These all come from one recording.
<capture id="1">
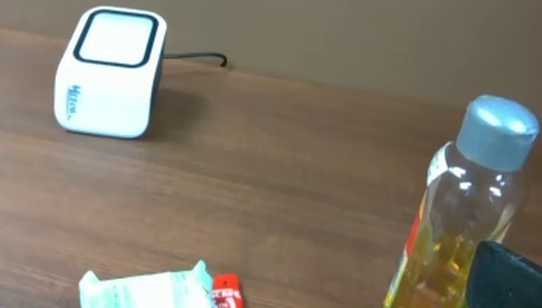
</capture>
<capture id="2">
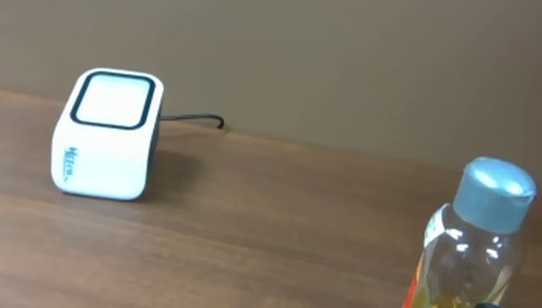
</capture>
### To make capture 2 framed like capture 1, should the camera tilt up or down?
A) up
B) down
B)

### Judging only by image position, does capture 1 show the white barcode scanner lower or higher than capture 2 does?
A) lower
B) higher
B)

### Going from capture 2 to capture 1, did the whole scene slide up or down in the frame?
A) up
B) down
A)

